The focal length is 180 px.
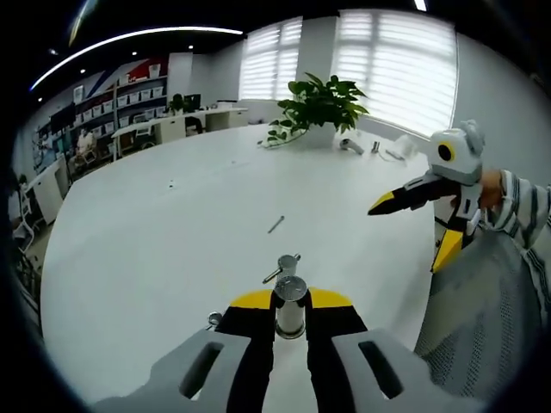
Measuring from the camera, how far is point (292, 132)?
70.7 cm

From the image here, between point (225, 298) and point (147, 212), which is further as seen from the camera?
point (147, 212)

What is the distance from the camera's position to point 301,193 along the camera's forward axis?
42.6 centimetres

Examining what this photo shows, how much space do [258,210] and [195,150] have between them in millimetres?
515

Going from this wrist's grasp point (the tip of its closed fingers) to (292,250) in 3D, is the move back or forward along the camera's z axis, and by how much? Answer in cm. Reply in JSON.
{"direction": "forward", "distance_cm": 16.0}

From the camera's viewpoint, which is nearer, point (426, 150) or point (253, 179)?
point (253, 179)

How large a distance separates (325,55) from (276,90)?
118.7cm

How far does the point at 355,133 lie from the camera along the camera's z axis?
136.9cm

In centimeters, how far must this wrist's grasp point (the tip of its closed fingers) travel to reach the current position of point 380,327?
15.4

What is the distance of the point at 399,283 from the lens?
0.749ft

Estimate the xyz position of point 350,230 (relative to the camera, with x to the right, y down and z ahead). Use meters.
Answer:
(0.120, 0.038, 0.328)

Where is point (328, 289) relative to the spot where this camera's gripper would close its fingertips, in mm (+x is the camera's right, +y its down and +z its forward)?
(51, 47, 106)

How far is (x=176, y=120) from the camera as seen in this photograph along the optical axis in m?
2.125

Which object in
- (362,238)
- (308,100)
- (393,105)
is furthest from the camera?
(393,105)

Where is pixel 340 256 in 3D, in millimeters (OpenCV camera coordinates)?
(84, 74, 272)

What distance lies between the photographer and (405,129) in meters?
1.704

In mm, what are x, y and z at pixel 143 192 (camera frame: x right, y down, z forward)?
(-382, -47, 372)

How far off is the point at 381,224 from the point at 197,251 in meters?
0.354

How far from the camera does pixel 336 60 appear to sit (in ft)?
6.113

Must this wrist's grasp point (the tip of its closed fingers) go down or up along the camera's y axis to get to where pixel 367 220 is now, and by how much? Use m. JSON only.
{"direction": "up", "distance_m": 0.036}

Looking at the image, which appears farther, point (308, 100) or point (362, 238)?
point (308, 100)

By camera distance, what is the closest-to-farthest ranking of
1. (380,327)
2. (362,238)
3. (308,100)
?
(380,327) < (362,238) < (308,100)

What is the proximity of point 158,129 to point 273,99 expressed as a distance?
2.102m

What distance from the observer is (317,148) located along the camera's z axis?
0.787 meters

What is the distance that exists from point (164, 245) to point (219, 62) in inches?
212.10

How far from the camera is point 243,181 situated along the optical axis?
450 millimetres

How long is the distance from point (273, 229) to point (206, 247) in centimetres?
11.8
